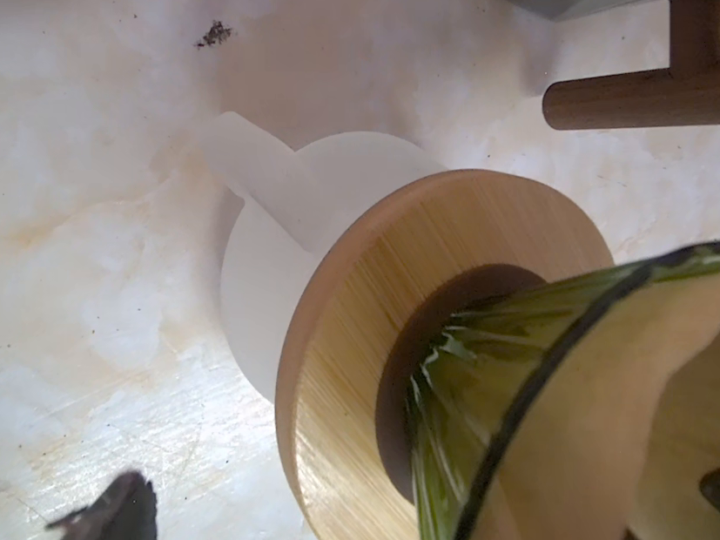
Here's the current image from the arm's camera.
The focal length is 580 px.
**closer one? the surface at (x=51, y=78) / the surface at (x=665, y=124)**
The surface at (x=51, y=78) is in front.

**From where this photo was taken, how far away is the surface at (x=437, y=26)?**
Estimated at 0.228 m.

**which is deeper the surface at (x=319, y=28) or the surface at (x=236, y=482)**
The surface at (x=236, y=482) is farther.

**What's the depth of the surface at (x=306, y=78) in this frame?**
I'd estimate 0.209 m.

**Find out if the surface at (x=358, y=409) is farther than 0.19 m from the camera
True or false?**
False.

